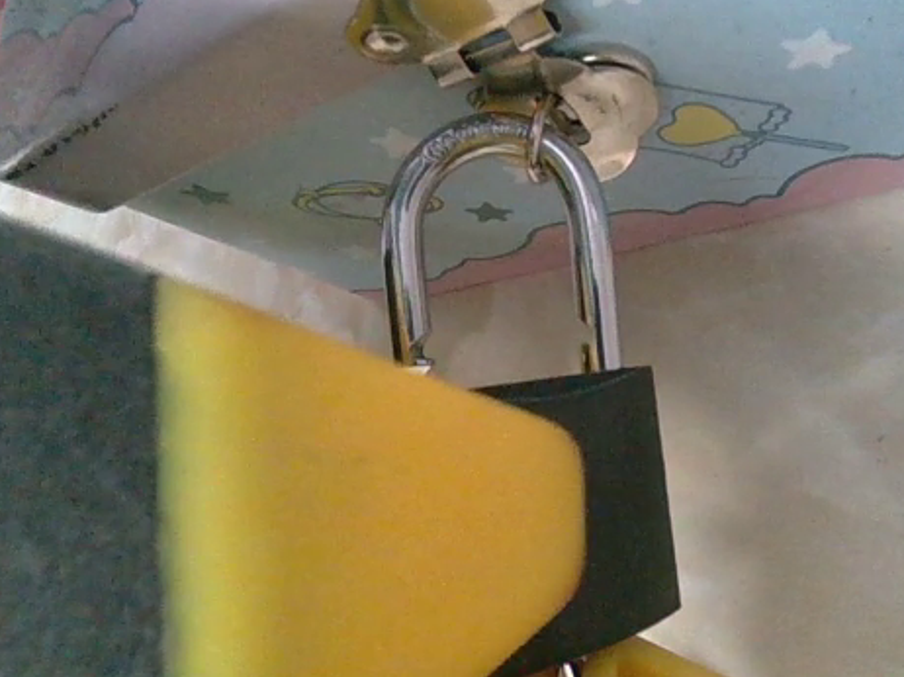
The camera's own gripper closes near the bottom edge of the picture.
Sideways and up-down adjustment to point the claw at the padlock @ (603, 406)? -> Right by 0.5 cm, then up by 3.5 cm
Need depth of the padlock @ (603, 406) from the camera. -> 8.0 cm
